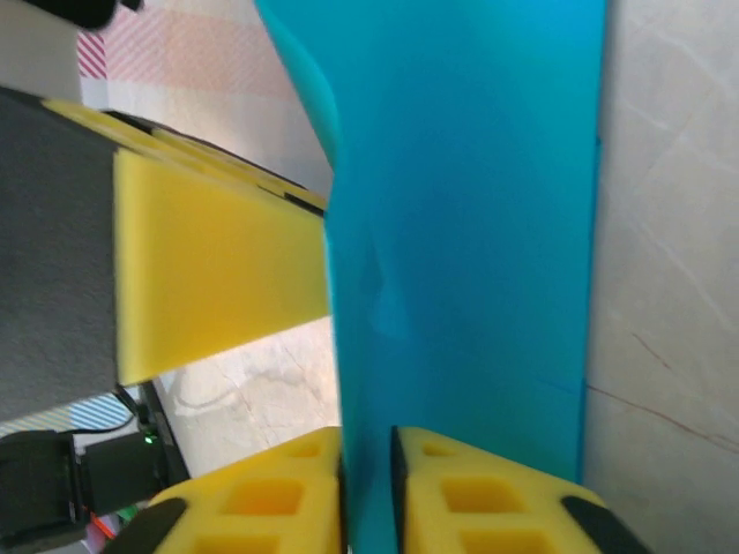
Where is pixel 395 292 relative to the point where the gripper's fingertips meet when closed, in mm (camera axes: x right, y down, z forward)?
(5, -32, 4)

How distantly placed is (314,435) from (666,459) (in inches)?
2.24

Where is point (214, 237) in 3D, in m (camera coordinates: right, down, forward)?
(-0.023, -0.006, 0.069)

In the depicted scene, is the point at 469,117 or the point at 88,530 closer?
the point at 469,117

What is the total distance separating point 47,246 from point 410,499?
2.58 inches

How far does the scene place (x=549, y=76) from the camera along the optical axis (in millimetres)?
71

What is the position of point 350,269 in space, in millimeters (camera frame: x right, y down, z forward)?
(-2, -2, 84)

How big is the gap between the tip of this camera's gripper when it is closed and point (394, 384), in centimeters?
1.4

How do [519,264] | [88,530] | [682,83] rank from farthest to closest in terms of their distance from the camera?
[88,530] > [519,264] > [682,83]

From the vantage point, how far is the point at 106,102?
502 mm

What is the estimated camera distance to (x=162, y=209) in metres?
0.07

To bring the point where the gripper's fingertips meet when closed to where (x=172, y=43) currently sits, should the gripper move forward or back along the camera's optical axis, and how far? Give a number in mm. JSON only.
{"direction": "forward", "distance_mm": 165}

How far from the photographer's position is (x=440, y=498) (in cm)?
6.4

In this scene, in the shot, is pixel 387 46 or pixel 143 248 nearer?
pixel 143 248

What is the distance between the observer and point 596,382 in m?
0.07

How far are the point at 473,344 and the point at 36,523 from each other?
0.39m

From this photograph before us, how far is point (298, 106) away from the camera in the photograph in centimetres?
14.5

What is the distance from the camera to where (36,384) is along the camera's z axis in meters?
0.07

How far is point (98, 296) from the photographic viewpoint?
67mm

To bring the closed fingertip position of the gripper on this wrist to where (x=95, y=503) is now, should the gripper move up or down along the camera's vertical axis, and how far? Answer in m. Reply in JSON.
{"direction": "down", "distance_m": 0.148}

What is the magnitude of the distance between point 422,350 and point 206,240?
0.05 m

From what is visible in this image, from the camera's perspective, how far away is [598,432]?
0.07 m

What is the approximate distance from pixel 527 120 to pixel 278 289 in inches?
1.96

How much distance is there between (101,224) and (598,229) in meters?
0.07

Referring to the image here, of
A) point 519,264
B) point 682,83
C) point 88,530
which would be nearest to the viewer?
point 682,83

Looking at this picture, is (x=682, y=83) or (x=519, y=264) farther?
(x=519, y=264)

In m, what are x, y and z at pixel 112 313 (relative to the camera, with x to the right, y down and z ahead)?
(-0.038, 0.005, 0.068)
